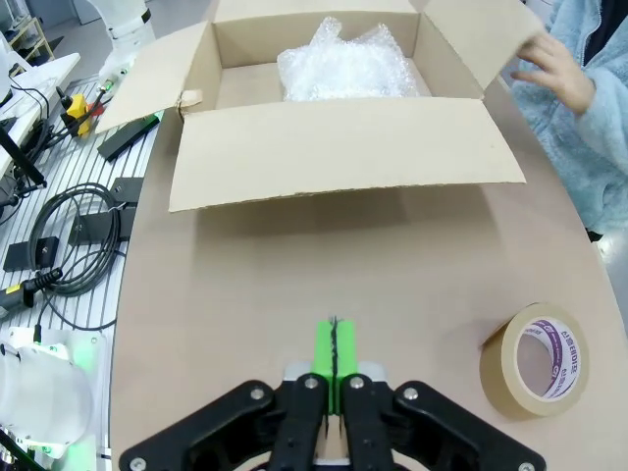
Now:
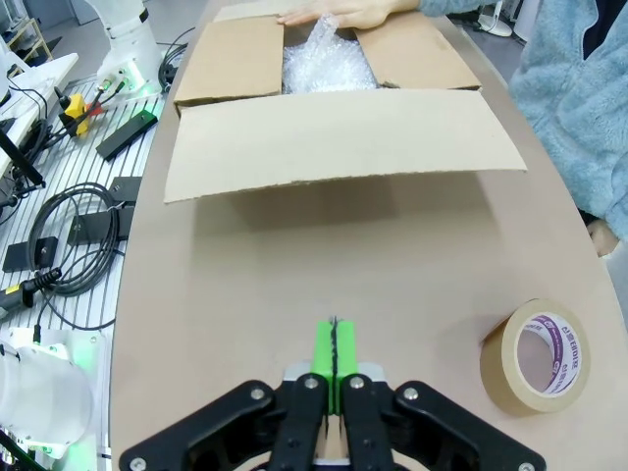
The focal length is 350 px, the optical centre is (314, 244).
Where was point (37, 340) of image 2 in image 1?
[38, 340]
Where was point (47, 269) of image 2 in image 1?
[48, 269]
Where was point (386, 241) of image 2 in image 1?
[387, 245]
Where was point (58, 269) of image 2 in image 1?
[59, 269]
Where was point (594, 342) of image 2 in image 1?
[593, 347]
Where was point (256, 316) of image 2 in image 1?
[257, 318]
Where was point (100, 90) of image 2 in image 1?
[102, 91]
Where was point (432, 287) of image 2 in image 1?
[432, 290]
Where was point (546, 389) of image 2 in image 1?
[545, 393]
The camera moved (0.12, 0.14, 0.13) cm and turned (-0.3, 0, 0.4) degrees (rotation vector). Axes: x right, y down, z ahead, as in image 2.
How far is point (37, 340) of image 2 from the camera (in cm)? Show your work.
In image 1: (38, 340)
Lens distortion: too large to triangulate
Depth by eye ≈ 40.5 cm
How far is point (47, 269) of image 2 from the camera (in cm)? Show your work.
In image 1: (48, 269)
Lens distortion: too large to triangulate
Depth by eye ≈ 52.3 cm
